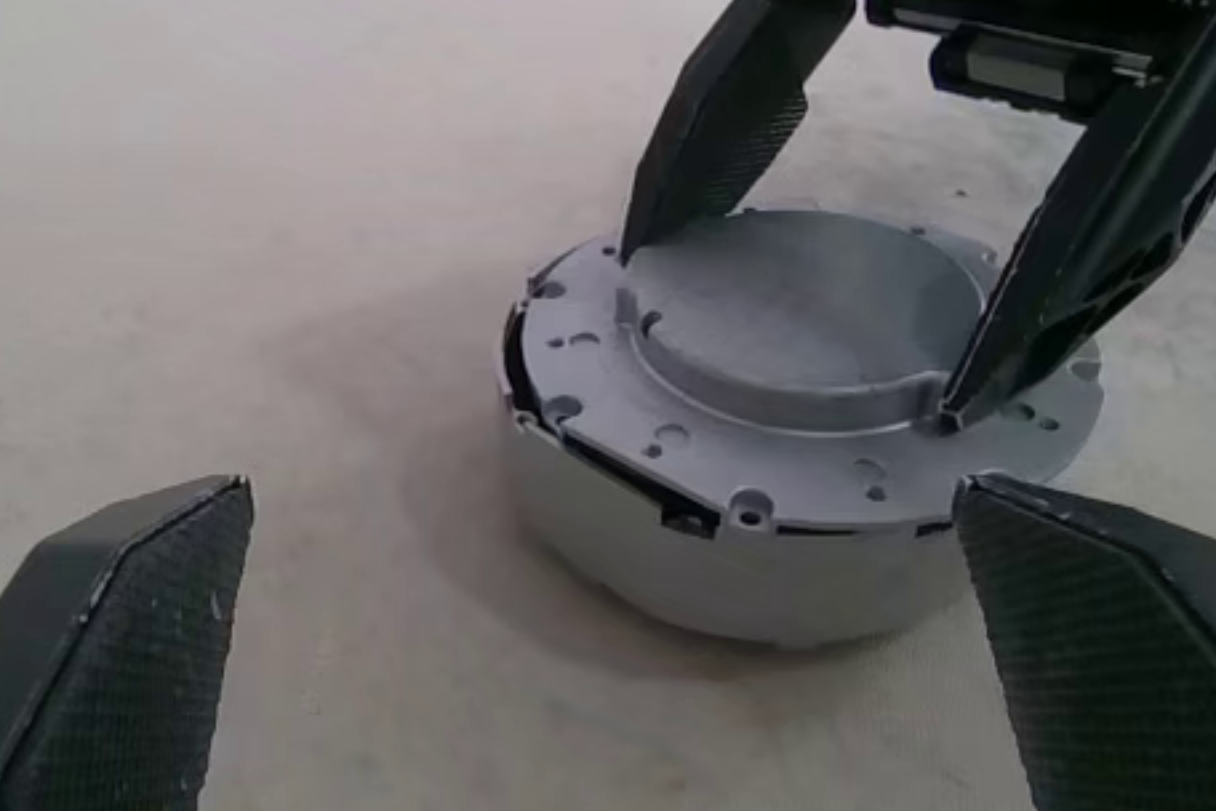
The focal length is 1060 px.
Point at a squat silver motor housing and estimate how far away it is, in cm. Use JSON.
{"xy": [732, 454], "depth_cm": 15.7}
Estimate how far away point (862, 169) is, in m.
0.283
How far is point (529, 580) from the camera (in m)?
0.180
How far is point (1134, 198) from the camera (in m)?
0.144
